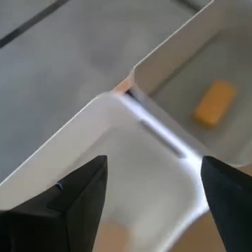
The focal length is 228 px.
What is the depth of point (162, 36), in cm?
142.9
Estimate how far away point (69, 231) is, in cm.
6.1
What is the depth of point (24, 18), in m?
1.544
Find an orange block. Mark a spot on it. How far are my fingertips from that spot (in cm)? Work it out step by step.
Where the fingertips would meet: pixel (158, 167), depth: about 11.0 cm
Orange block: pixel (215, 103), depth: about 28.0 cm
Forward = object depth - fingertip depth = 28.0 - 11.0 = 17.0 cm
Right of the fingertips: about 8.6 cm
Down from the fingertips: about -5.0 cm
Total distance = sqrt(forward^2 + right^2 + down^2) = sqrt(17.0^2 + 8.6^2 + (-5.0)^2) = 19.7 cm
